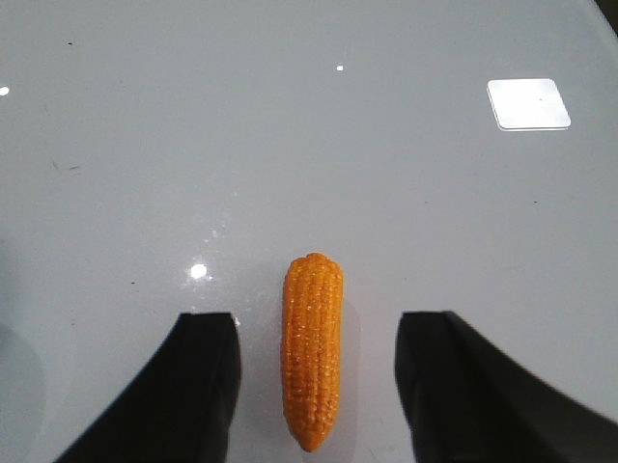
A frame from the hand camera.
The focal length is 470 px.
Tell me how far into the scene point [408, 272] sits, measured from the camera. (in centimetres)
Close to 40.2 cm.
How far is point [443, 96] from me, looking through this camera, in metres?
It's roughly 0.530 m from the lens.
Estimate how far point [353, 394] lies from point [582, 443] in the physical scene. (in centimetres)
Looks like 29.3 cm.
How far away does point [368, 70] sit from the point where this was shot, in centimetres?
It's roughly 56.0 cm from the lens.
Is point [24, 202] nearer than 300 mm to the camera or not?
no
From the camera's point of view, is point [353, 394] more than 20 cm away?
yes
